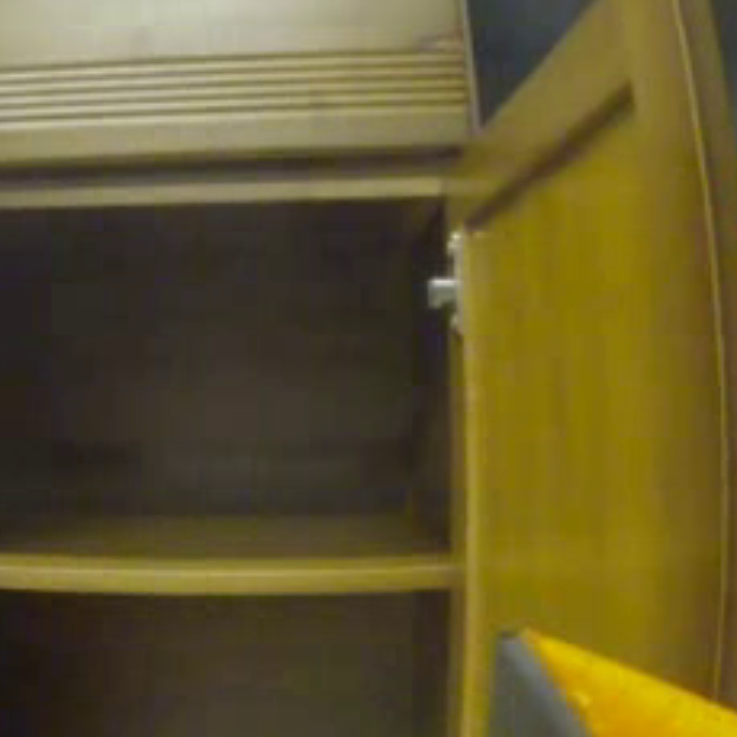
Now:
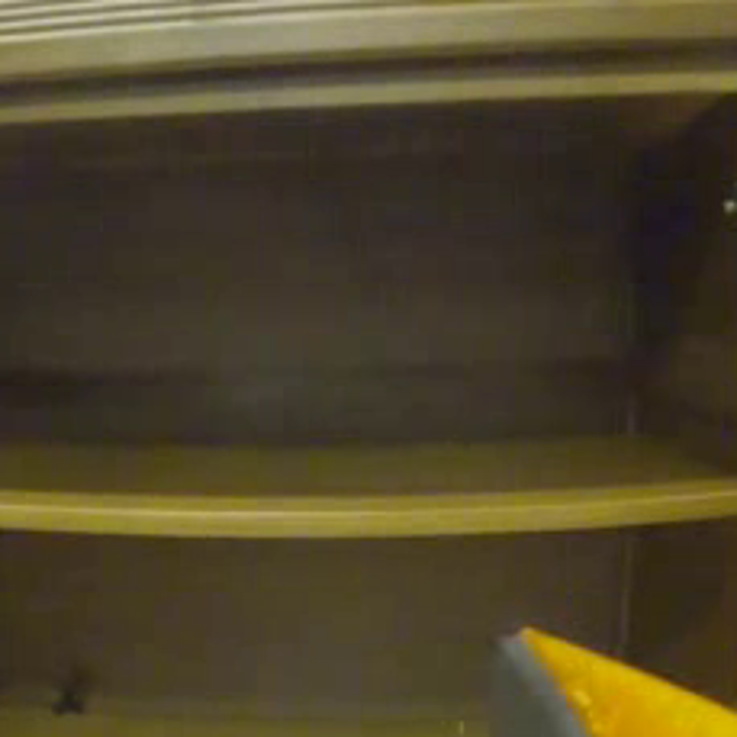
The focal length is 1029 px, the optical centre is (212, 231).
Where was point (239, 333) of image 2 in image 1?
[33, 408]
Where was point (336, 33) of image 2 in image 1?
[61, 141]
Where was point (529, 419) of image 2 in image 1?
[309, 495]
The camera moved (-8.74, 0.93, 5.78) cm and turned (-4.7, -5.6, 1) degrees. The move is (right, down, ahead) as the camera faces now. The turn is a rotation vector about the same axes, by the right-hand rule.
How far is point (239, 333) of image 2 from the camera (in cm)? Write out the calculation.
In image 1: (33, 408)
Lens distortion: too large to triangulate
Estimated depth ≈ 83.0 cm
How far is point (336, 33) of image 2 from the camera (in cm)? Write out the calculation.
In image 1: (61, 141)
Lens distortion: too large to triangulate
Estimated depth ≈ 48.2 cm
